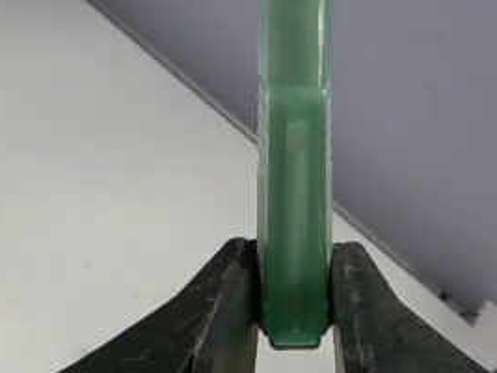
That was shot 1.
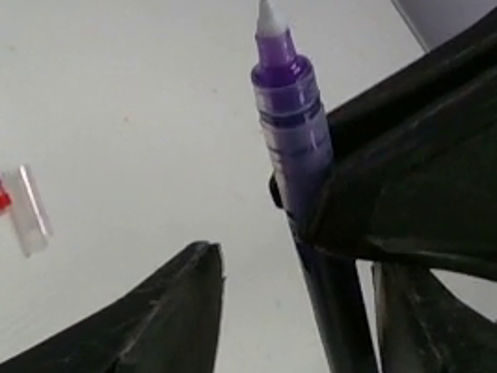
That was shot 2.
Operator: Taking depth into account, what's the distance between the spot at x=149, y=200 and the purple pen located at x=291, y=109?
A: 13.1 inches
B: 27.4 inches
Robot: A: 13.1 inches
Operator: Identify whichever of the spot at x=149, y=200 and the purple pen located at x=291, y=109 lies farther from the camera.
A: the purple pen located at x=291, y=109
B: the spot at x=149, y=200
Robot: B: the spot at x=149, y=200
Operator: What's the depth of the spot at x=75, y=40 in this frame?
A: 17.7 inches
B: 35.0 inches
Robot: A: 17.7 inches
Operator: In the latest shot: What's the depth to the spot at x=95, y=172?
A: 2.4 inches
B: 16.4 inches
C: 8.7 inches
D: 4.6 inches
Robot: B: 16.4 inches
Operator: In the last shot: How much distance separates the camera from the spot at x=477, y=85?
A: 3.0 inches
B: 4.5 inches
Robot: B: 4.5 inches
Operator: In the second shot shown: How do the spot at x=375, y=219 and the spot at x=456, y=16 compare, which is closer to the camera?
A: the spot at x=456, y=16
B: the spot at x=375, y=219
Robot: B: the spot at x=375, y=219
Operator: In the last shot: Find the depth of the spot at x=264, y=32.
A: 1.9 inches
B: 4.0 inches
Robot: B: 4.0 inches
